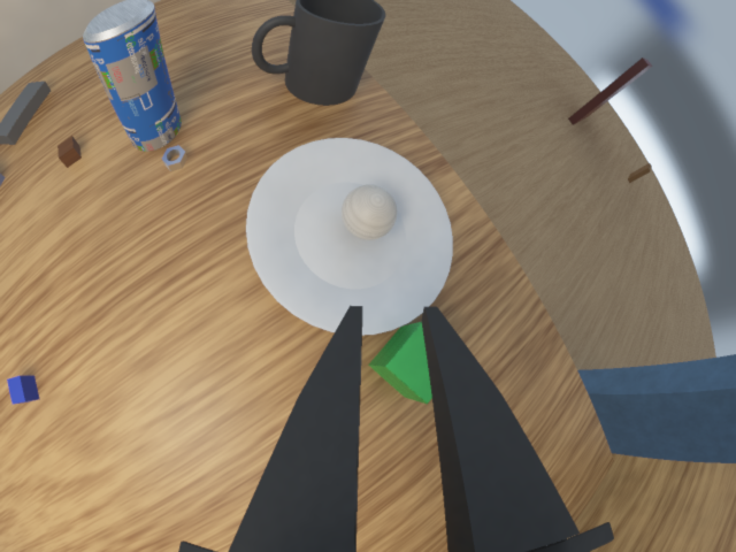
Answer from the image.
Measured from the camera, the nut at x=171, y=155 is 22 cm away.
For the plate at x=335, y=260 versus the cube at x=405, y=363, closer to the camera is the cube.
The z-distance from the camera to the mug at x=324, y=47 is 21 cm.
